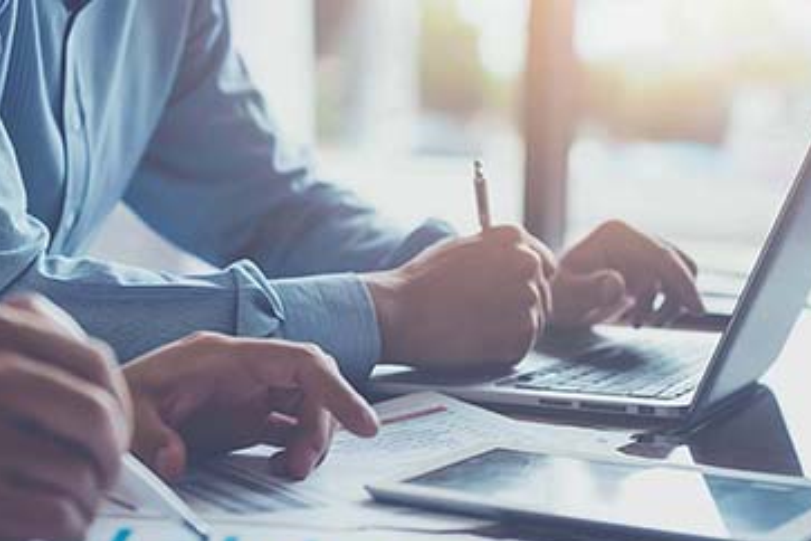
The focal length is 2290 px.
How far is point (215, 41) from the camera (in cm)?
174.1
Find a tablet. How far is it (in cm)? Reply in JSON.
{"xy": [635, 497], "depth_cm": 107.7}
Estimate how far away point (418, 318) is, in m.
1.343
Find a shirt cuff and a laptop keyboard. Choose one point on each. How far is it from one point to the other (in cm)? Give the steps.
Shirt cuff: pixel (334, 320), depth ≈ 131.6 cm
Laptop keyboard: pixel (624, 372), depth ≈ 137.2 cm
Gap across the image ≈ 17.5 cm
Depth gap = 137.2 − 131.6 = 5.6 cm
Straight-line distance = √(gap across the image² + depth gap²) = √(17.5² + 5.6²) = 18.4 cm
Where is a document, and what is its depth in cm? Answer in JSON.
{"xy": [374, 461], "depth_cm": 114.5}
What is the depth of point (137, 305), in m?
1.287
